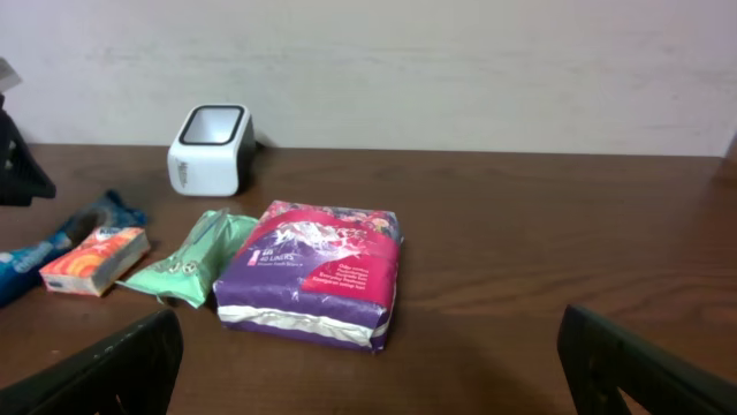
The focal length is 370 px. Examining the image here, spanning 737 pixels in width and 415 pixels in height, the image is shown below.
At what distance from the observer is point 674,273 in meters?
0.353

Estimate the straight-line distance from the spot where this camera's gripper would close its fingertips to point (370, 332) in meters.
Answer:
0.170

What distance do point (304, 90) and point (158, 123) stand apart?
251mm

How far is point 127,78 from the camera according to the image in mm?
568

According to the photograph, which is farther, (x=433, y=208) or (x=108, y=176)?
(x=108, y=176)

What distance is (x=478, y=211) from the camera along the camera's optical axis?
44.5 centimetres

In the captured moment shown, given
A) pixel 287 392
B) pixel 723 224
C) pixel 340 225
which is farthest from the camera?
pixel 723 224

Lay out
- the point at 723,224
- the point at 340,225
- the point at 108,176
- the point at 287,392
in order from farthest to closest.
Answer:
the point at 108,176
the point at 723,224
the point at 340,225
the point at 287,392

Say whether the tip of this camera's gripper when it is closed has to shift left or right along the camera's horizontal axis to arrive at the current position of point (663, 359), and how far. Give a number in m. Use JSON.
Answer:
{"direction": "right", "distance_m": 0.054}

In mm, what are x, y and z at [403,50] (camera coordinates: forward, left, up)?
(527, -54, 220)

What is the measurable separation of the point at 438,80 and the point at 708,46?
365 mm

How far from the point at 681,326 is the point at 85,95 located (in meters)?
0.801

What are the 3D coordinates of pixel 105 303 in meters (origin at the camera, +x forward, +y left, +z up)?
(0.321, 0.225, -0.085)

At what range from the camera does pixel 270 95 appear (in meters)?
0.569

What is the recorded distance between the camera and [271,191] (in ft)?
1.597

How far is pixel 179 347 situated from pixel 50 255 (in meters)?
0.340

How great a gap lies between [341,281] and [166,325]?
18.0 centimetres

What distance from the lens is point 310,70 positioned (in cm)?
54.7

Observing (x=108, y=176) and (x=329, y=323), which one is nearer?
(x=329, y=323)

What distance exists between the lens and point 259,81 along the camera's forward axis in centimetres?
55.9

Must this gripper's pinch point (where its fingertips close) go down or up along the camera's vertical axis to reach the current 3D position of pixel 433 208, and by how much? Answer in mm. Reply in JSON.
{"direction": "up", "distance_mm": 32}

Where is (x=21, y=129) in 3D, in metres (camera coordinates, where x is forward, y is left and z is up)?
(0.621, 0.577, 0.128)

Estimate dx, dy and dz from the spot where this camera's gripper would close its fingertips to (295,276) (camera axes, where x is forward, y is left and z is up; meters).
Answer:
(0.172, 0.050, -0.015)

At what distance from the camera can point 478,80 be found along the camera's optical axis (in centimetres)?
54.1

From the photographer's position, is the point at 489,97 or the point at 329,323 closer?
the point at 329,323

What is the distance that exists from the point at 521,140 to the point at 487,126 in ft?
0.194

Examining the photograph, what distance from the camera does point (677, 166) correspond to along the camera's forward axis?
54.9 cm
